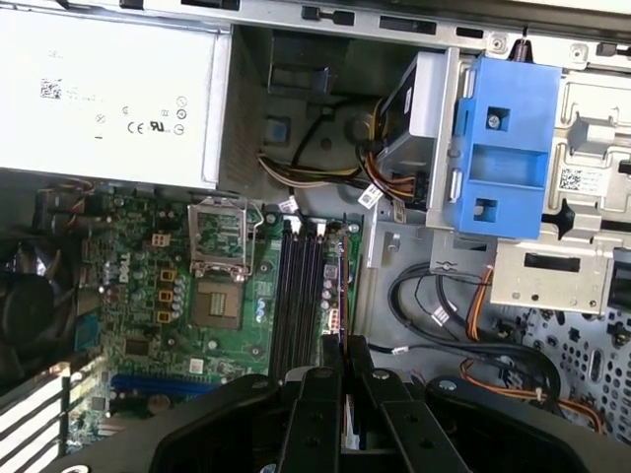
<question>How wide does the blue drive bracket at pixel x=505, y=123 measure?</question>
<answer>About 1.8 inches.</answer>
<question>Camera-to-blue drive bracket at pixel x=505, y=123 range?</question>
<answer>About 7.3 inches.</answer>
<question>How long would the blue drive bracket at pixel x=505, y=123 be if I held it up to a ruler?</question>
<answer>About 3.2 inches.</answer>
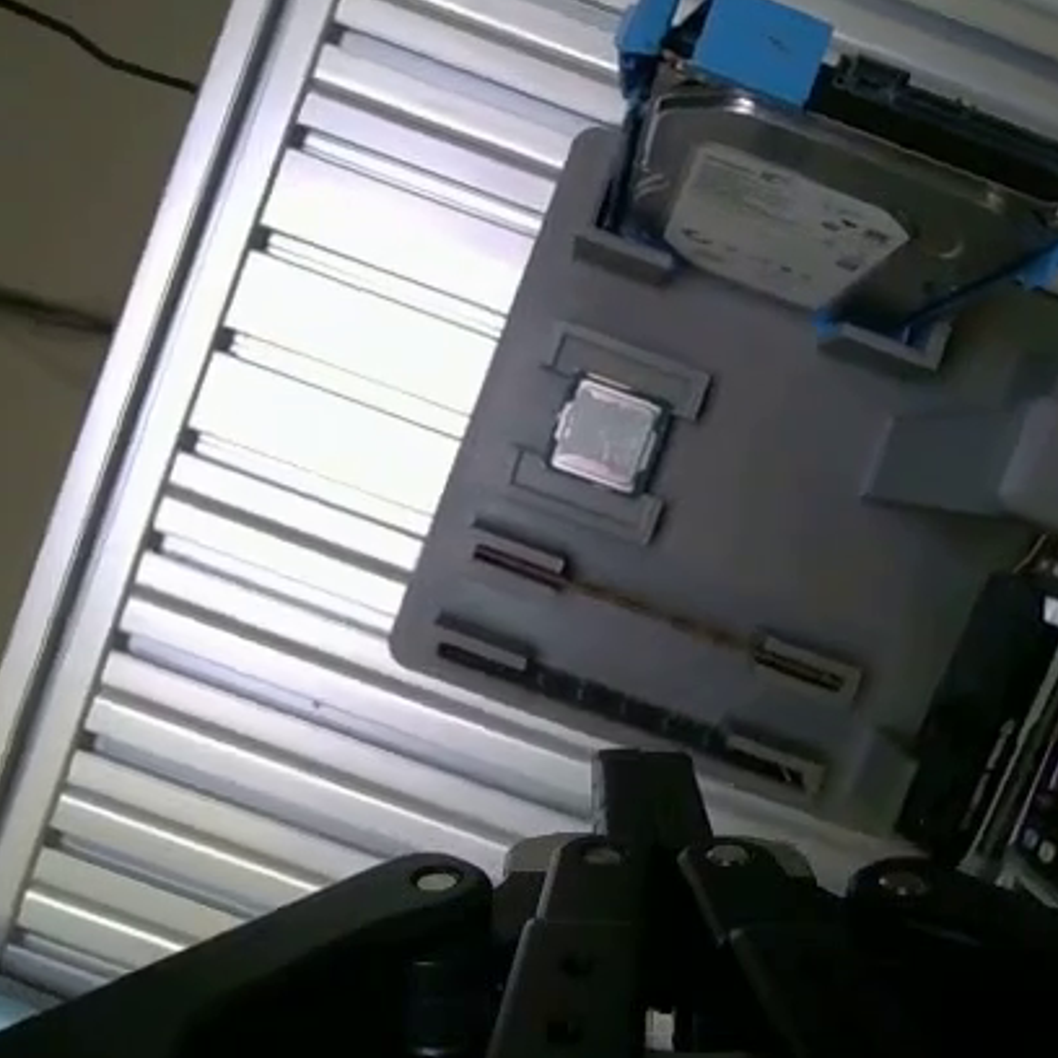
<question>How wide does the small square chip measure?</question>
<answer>About 1.4 inches.</answer>
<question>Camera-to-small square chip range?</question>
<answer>About 14.0 inches.</answer>
